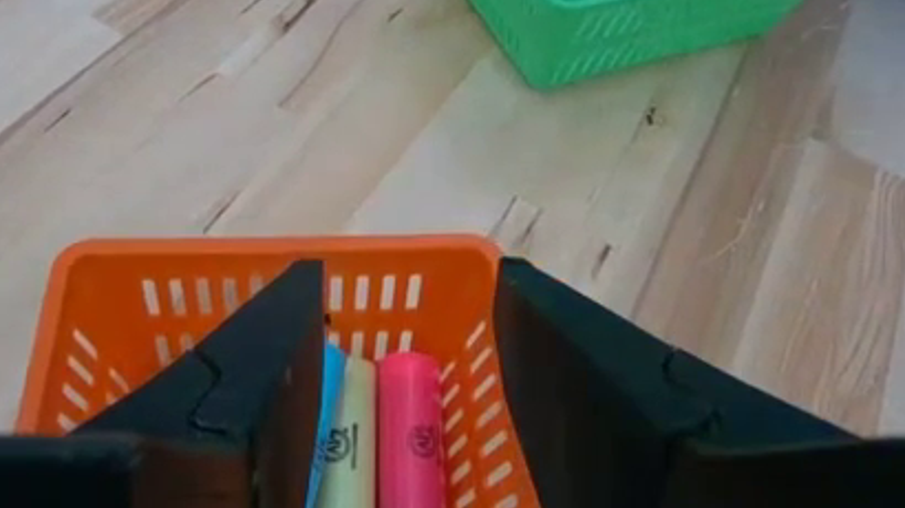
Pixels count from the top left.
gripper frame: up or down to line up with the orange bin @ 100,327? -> Down.
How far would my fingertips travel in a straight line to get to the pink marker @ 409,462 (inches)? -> 3.7 inches.
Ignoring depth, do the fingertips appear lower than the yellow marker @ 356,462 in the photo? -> No.
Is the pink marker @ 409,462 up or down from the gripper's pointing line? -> Down.
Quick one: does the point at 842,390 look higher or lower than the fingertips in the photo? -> Lower.
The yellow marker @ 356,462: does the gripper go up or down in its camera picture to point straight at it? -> Down.
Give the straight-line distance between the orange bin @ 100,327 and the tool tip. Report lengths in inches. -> 4.3 inches.
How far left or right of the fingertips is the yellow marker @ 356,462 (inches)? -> 0.3 inches left.
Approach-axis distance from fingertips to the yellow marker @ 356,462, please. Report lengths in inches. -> 2.0 inches.
